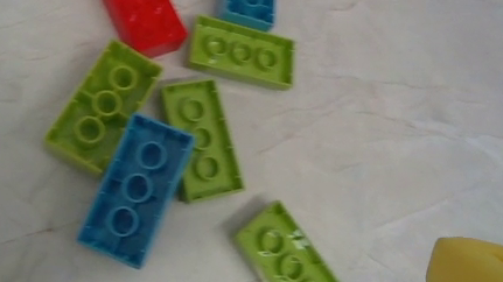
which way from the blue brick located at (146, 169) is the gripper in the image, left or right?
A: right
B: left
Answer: A
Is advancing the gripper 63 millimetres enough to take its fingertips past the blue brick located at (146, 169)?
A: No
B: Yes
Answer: A
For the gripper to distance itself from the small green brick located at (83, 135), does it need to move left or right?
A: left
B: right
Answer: B
